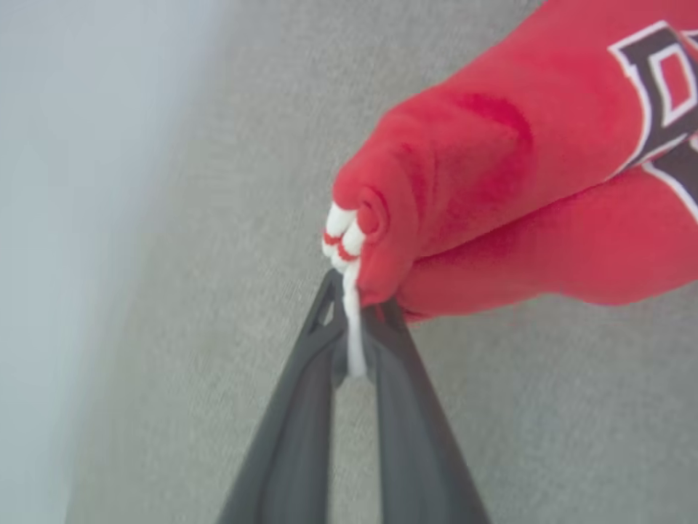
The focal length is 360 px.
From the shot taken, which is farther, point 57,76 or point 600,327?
point 57,76

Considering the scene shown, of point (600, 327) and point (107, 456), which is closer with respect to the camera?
point (600, 327)

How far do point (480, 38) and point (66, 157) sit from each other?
415 millimetres

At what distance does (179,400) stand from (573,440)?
0.825 ft

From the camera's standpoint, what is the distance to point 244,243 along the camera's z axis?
0.828 feet

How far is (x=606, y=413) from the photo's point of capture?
0.164 metres

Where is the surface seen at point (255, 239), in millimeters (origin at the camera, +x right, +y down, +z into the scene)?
(-64, -16, 249)

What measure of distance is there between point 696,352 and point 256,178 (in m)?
0.273

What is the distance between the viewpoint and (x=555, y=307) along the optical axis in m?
0.175

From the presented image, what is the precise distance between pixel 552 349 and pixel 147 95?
440 millimetres

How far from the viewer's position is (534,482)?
6.82 inches

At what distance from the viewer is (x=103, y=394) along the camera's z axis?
30.5 centimetres

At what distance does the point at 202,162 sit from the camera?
0.926 feet

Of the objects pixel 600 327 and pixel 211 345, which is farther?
pixel 211 345

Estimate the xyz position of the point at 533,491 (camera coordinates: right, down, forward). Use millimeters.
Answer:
(93, 117, 173)

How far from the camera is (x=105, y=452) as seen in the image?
0.295 metres

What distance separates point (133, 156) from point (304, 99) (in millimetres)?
245

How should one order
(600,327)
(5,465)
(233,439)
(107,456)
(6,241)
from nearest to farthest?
(600,327) < (233,439) < (107,456) < (6,241) < (5,465)

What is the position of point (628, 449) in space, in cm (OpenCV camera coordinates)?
(13.5, 9.1, 16.1)

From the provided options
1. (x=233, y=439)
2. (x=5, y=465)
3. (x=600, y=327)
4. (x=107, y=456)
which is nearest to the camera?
(x=600, y=327)

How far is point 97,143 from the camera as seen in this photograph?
39.3 centimetres

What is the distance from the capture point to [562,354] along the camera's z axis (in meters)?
0.172

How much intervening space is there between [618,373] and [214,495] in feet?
0.840
